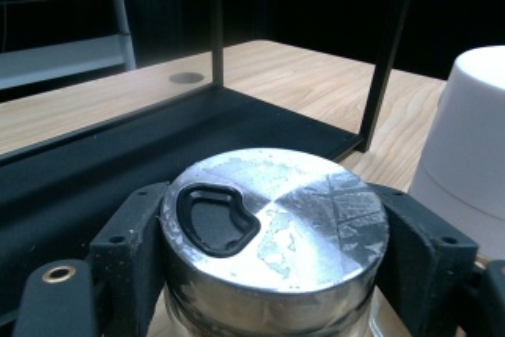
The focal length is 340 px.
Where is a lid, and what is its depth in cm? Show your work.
Location: (276, 229)
Edges: (166, 237), (382, 253)
Size in pixels = sqrt((382 - 166)^2 + (253 - 237)^2) = 217 px
True size: about 4.4 cm
Depth = focal length * true size / size in pixels = 340 * 4.4 / 217 = 6.9 cm
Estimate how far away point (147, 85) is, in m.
0.405
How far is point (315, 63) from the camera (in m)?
0.495
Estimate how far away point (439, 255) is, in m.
0.067
